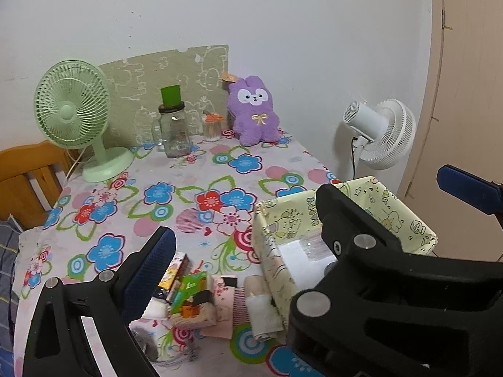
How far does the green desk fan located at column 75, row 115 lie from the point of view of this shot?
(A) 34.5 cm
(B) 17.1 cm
(A) 34.5 cm
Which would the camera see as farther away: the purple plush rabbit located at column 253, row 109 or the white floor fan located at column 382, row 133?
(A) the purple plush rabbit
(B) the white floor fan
(B) the white floor fan
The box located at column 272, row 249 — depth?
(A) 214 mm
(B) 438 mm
(A) 214 mm
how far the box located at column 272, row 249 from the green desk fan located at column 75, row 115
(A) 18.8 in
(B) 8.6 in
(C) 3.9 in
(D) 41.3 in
(A) 18.8 in
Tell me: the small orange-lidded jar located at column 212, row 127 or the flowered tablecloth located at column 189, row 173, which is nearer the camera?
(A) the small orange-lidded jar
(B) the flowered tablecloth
(B) the flowered tablecloth
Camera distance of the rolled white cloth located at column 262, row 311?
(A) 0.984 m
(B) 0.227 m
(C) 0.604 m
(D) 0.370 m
(B) 0.227 m
